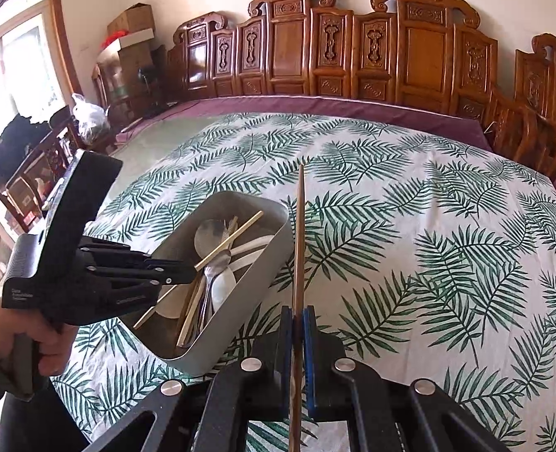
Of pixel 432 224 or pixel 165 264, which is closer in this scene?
pixel 165 264

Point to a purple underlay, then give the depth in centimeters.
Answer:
(340,106), 101.3 centimeters

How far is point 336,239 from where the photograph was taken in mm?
313

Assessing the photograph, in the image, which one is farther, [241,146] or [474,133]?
[474,133]

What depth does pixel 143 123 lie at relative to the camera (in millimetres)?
1408

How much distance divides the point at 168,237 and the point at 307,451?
0.872 feet

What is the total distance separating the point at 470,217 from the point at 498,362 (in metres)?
0.220

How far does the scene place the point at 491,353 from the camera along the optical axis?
166 millimetres

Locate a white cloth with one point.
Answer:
(423, 220)

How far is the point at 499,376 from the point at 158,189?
2.019ft

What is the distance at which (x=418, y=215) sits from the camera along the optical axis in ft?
1.062

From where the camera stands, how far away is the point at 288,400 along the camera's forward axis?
2.50 inches

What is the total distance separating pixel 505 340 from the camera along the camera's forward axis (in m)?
0.170

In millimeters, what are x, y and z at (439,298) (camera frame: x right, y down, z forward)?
(174, 75, 229)

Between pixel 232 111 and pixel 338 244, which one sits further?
pixel 232 111

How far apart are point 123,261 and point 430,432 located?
0.244m

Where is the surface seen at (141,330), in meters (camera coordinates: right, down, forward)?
(-0.146, 0.105, 0.226)

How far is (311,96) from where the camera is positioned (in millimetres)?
1207

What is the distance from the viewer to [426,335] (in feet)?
0.665
